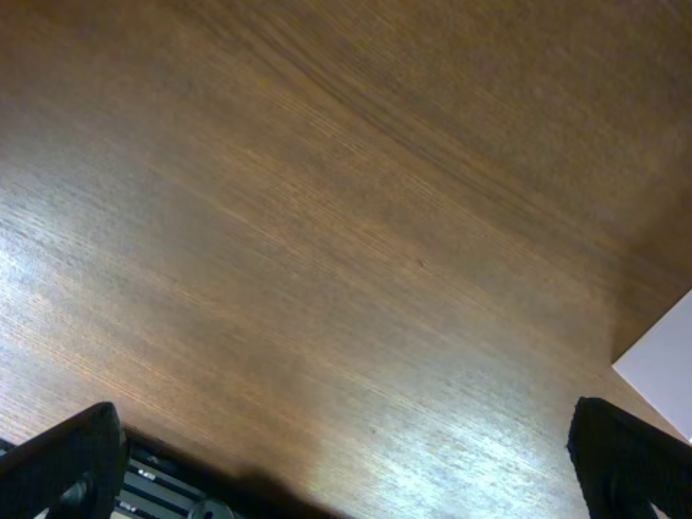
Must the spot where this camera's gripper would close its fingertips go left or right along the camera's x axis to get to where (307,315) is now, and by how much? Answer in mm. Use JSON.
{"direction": "left", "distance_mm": 31}

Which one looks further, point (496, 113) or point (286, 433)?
point (286, 433)

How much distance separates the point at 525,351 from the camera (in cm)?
38.0

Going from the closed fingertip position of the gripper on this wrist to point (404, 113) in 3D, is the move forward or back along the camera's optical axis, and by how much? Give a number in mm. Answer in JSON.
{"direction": "forward", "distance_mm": 229}

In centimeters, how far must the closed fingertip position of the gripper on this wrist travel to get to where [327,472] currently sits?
35.8

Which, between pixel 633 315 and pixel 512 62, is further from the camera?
pixel 633 315

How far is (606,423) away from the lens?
0.271 feet

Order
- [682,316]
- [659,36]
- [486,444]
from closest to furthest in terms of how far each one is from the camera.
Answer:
1. [659,36]
2. [682,316]
3. [486,444]

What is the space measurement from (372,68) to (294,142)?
73mm

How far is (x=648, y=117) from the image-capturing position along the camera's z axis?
0.324m

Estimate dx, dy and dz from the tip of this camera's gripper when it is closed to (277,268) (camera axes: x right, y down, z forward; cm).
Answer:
(-5.3, -2.7, 26.4)

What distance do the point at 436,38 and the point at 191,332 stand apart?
0.283 m

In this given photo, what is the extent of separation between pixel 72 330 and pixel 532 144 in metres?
0.380

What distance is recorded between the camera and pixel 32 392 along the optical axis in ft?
1.288

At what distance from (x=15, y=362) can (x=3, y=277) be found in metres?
0.074

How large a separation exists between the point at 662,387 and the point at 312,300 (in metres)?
0.266

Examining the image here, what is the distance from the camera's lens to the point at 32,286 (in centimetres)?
36.4

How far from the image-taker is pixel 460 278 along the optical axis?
36.1 cm

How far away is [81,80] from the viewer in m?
0.318

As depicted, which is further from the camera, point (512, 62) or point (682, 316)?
point (682, 316)

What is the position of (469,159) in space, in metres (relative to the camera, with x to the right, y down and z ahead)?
(0.088, -0.072, 0.333)

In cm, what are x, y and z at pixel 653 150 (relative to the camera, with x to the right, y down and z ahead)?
(22.2, -7.8, 33.1)

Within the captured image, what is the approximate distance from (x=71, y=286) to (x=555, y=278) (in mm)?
376

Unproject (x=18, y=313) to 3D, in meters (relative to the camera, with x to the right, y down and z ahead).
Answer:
(-0.259, 0.043, 0.371)

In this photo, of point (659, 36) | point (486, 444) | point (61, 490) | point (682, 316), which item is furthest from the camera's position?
point (486, 444)

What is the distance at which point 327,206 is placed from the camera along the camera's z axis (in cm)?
34.4

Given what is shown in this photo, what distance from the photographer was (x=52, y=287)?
36.5 cm
